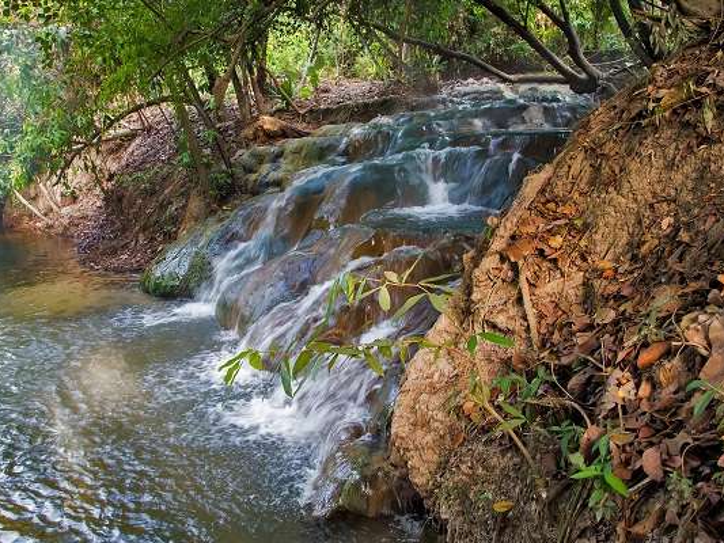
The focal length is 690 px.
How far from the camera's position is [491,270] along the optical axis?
3.89 metres

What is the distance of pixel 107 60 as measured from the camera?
7.04m

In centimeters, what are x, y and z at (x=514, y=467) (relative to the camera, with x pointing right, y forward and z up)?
(68, 312, -88)

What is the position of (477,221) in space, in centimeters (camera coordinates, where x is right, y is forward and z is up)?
(132, 792, 57)

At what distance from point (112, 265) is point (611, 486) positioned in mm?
11011

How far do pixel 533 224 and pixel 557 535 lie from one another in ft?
5.86

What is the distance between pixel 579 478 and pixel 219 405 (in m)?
3.78

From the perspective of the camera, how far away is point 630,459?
8.33ft

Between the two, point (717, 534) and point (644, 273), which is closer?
point (717, 534)

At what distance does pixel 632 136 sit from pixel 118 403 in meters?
4.53

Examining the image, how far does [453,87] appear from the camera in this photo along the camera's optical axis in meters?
16.1

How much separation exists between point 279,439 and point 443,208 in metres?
4.59

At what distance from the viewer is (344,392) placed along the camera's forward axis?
522cm

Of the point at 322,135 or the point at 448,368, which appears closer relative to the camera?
the point at 448,368

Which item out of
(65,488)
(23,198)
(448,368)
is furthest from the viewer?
(23,198)

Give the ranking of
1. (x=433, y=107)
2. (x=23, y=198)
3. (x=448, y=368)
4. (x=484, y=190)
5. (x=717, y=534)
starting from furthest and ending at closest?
1. (x=23, y=198)
2. (x=433, y=107)
3. (x=484, y=190)
4. (x=448, y=368)
5. (x=717, y=534)

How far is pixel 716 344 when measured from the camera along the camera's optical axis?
2567mm

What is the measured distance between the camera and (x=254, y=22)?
5698mm

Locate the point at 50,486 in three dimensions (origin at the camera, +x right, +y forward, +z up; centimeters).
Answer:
(-211, 460, -146)

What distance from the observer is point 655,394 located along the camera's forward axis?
2.67 m

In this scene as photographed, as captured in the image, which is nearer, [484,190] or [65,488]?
[65,488]

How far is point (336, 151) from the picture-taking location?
11765 millimetres

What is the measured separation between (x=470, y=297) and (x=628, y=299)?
3.02 ft
